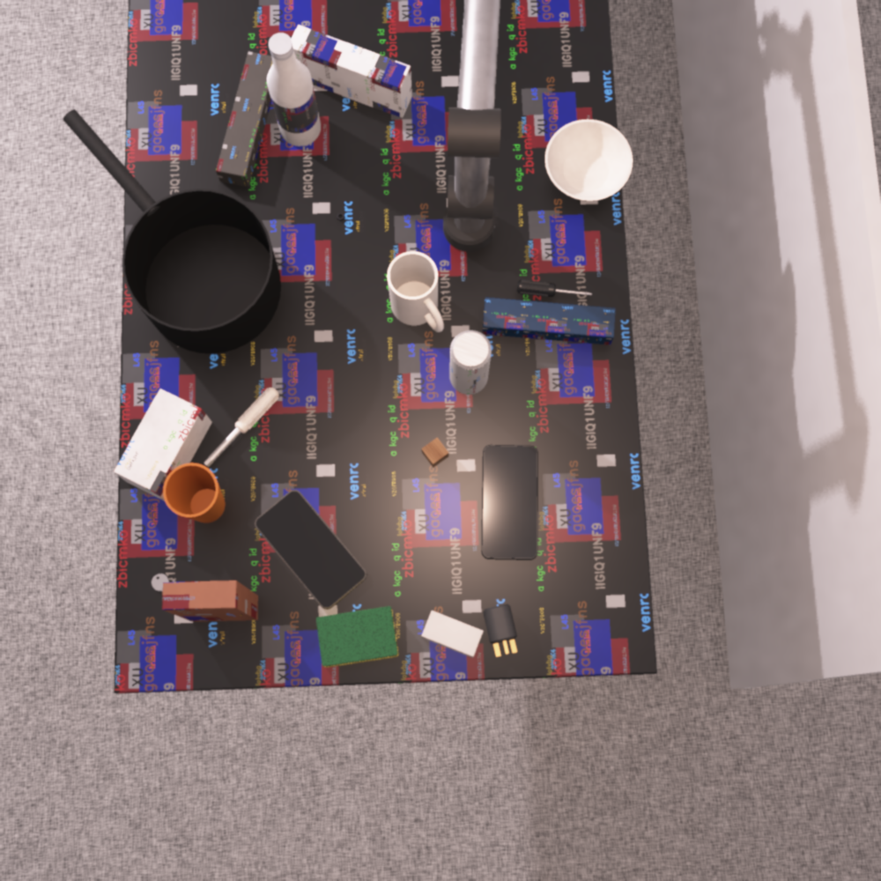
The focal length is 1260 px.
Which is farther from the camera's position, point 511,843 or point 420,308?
point 511,843

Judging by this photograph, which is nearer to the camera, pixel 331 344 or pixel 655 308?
pixel 331 344

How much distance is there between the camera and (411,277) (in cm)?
176.3

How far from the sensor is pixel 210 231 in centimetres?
179.5

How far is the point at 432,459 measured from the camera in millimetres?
1699

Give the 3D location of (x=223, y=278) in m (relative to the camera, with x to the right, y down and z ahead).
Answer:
(-0.307, -0.229, 1.779)

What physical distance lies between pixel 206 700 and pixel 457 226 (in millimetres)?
1143

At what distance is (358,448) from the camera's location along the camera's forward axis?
1.729m

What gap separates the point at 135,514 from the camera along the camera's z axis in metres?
1.710

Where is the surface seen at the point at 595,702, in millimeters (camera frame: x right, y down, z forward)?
(299, 504, 2420)

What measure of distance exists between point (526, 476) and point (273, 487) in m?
0.345

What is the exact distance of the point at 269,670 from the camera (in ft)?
5.457

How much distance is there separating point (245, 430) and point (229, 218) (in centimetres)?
30.3

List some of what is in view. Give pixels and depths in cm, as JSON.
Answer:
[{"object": "box", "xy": [354, 71], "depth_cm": 175.7}, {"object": "screwdriver", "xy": [247, 420], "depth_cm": 171.9}]

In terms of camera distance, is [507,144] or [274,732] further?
[274,732]

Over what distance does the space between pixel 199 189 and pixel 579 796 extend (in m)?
1.359

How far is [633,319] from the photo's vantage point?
8.496 ft

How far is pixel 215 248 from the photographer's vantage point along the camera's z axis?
5.871 ft
